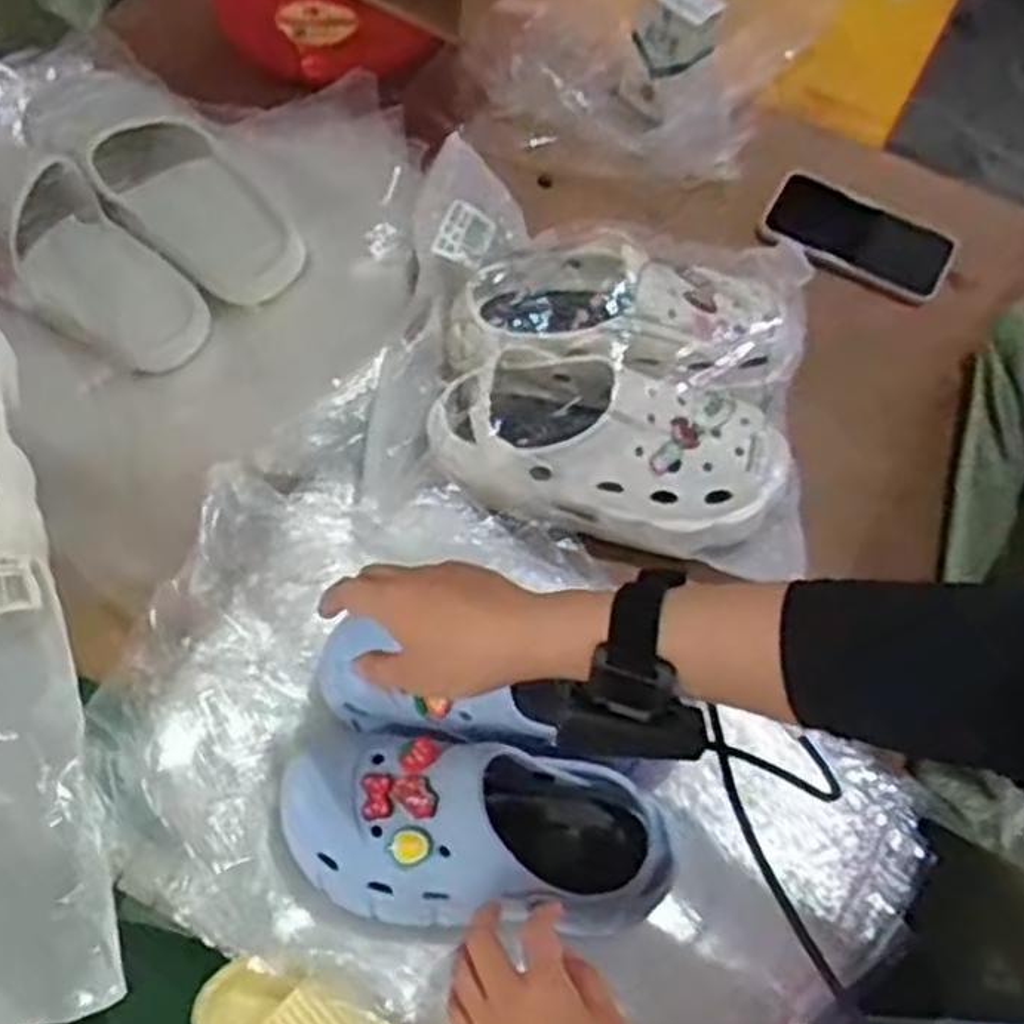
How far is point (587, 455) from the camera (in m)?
0.68
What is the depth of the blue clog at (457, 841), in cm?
60.5
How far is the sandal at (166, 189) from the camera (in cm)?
81.0
